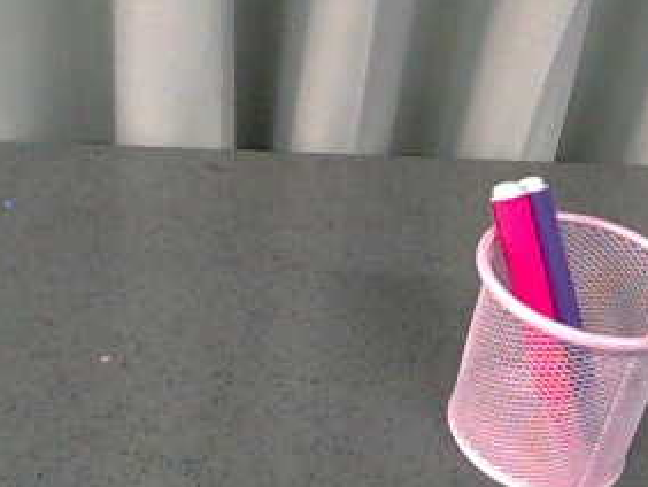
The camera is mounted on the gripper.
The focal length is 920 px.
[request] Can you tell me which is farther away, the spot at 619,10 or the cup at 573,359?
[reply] The farther one is the spot at 619,10.
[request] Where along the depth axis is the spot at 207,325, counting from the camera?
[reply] Somewhere near 19.7 in.
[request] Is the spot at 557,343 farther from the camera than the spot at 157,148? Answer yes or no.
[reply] No.
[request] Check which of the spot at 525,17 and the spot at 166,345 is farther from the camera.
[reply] The spot at 525,17 lies farther out.
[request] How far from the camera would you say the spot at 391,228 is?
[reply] It's about 23.7 in away.
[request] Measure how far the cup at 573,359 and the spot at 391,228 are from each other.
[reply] Roughly 9.3 in.
